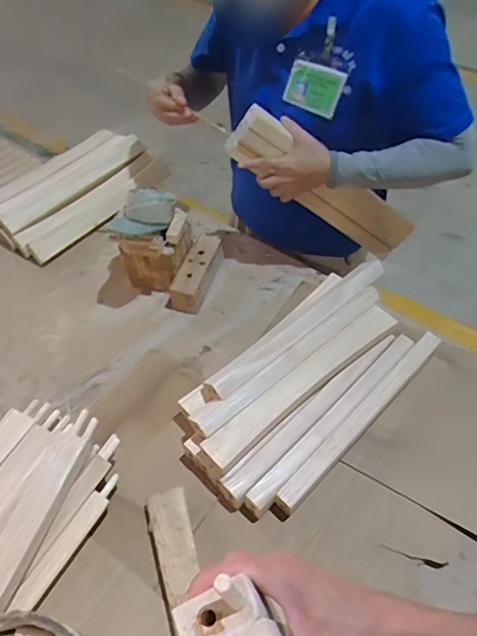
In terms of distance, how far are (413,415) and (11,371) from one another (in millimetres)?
659

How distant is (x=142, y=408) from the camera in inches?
30.61

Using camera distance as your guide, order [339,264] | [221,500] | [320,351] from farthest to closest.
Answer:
[339,264] > [320,351] > [221,500]

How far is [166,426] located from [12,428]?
22.2 cm

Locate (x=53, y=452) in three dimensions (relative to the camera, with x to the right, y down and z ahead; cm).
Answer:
(-24.4, 17.7, 63.9)

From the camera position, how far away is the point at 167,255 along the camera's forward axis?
2.710 ft

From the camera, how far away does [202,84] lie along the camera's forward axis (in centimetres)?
95.3

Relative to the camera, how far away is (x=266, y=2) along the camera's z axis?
71.3 centimetres

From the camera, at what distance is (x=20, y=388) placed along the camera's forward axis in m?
0.806

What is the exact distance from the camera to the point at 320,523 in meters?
0.652

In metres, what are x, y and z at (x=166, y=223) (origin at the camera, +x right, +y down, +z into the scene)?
(-0.121, -0.158, 0.812)

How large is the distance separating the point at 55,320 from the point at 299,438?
48.3cm

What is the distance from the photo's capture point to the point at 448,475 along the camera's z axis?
697 mm

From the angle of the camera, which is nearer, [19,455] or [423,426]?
[19,455]

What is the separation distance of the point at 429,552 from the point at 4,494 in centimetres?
55.4

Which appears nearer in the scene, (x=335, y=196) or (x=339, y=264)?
(x=335, y=196)

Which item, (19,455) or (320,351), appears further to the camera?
(320,351)

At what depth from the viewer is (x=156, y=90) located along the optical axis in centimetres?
74.2

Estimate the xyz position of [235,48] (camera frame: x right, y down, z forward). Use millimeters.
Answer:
(-5, -458, 824)

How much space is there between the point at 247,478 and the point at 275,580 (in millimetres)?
329

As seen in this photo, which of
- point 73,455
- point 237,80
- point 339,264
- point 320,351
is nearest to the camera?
point 73,455

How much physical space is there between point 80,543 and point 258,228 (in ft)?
2.171

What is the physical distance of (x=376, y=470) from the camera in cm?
70.2
